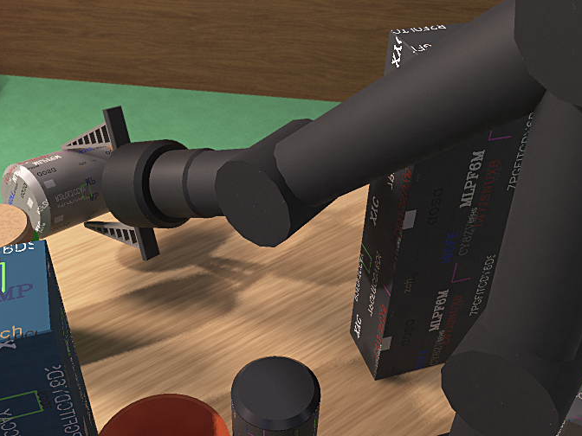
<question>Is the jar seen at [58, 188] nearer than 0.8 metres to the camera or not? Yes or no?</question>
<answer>yes</answer>
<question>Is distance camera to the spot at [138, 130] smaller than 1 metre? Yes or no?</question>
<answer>no</answer>
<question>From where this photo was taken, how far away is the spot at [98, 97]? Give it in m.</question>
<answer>approx. 2.6 metres</answer>
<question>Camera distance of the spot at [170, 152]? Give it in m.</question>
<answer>approx. 0.5 metres</answer>
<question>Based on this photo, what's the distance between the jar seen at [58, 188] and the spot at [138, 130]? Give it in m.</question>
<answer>approx. 2.0 metres</answer>
